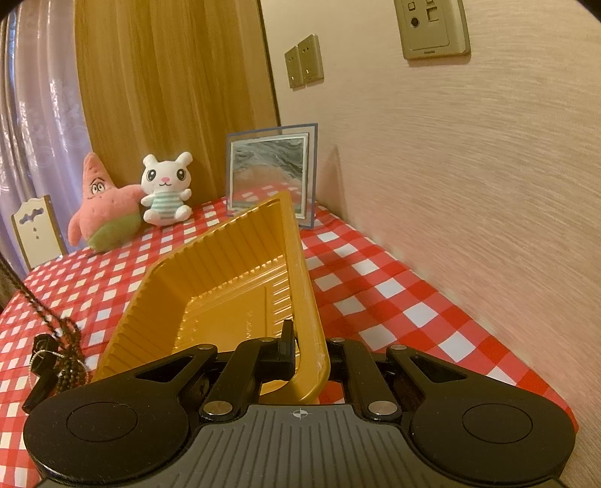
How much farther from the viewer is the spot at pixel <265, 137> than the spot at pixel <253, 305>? About 21.9 centimeters
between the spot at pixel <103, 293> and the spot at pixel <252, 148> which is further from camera The spot at pixel <252, 148>
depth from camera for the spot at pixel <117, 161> About 57.0 centimeters
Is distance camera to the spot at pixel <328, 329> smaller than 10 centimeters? No
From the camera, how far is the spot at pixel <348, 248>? About 40.0 centimeters
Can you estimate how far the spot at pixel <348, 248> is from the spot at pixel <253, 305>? About 19.8 centimeters
